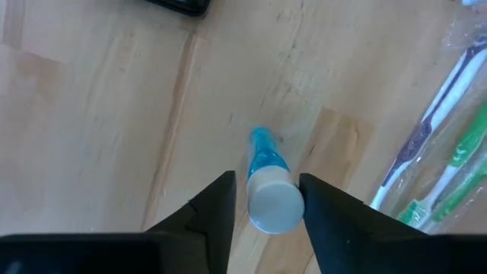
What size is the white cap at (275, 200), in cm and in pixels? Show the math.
Real size ~ 2.7 cm
Edges: (273, 165), (277, 234)
Size in pixels = sqrt((277 - 273)**2 + (234 - 165)**2) = 69 px
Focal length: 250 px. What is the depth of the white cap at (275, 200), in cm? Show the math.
Depth = focal length * real size / size in pixels = 250 * 2.7 / 69 = 9.8 cm
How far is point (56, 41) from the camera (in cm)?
16.1
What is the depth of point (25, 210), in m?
0.187
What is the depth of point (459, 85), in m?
0.176
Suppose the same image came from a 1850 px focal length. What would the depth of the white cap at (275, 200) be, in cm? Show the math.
Depth = focal length * real size / size in pixels = 1850 * 2.7 / 69 = 72.4 cm
